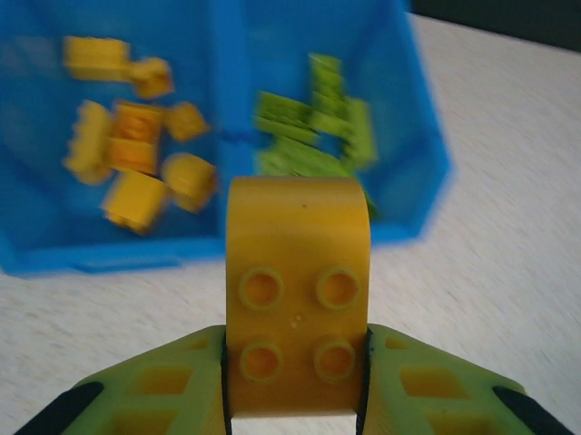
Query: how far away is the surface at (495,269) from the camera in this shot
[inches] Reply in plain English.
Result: The estimated depth of the surface at (495,269) from the camera is 14.3 in.
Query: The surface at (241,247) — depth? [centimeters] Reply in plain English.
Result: The surface at (241,247) lies at roughly 7.8 cm from the camera.
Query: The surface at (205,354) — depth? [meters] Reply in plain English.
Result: The distance from the camera to the surface at (205,354) is 0.073 m.
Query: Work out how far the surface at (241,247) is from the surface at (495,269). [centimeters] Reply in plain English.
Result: Taking depth into account, the surface at (241,247) and the surface at (495,269) are 36.6 cm apart.
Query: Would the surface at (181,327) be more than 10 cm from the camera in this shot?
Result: yes
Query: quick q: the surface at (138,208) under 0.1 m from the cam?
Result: no
